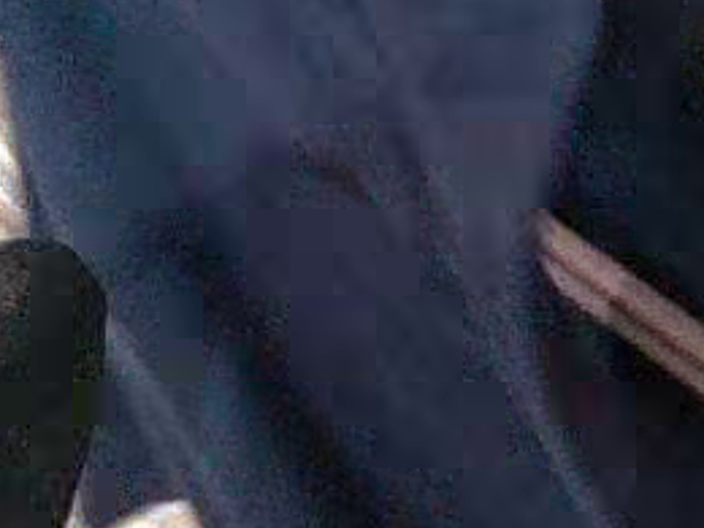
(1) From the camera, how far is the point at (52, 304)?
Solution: Somewhere near 0.089 m.
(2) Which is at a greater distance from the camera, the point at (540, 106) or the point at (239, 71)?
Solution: The point at (239, 71) sits farther back.
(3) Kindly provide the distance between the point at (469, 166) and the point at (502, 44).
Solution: Close to 0.019 m.
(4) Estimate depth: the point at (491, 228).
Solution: 0.161 m.
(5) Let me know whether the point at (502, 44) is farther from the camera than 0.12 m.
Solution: yes
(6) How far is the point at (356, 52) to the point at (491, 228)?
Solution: Approximately 0.034 m.
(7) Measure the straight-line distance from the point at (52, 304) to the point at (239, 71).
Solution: About 0.112 m, straight-line.
